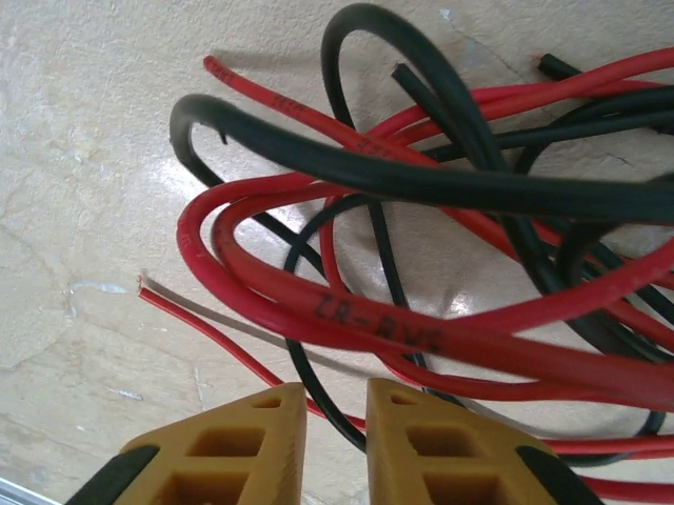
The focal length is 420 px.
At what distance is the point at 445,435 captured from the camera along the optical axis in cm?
7.3

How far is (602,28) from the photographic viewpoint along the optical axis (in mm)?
77

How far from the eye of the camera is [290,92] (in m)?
0.093

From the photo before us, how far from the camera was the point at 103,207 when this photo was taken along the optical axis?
11.7 centimetres

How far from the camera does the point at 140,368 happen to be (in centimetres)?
14.4

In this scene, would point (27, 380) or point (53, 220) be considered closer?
point (53, 220)

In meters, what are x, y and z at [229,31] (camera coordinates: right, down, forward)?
(-0.023, -0.048, 0.090)

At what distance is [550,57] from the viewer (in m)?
0.078

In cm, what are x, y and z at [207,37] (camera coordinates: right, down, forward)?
(-2.8, -4.7, 9.1)

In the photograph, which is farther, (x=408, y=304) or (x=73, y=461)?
(x=73, y=461)

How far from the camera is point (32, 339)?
14.8cm

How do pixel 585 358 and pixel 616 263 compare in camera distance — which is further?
pixel 616 263

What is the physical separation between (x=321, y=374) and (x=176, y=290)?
51mm

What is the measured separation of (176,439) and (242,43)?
8.0 cm

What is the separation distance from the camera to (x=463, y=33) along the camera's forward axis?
0.082m

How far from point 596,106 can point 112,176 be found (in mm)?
116

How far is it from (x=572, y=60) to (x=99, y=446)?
0.679 ft
